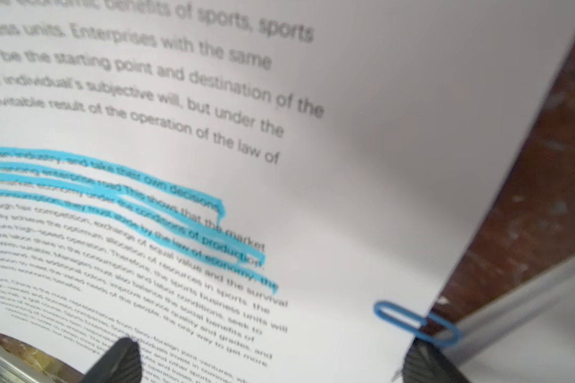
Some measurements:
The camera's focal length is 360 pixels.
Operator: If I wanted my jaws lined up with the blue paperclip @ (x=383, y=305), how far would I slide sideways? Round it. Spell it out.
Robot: Right three centimetres.
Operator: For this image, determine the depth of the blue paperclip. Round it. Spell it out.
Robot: Nine centimetres.
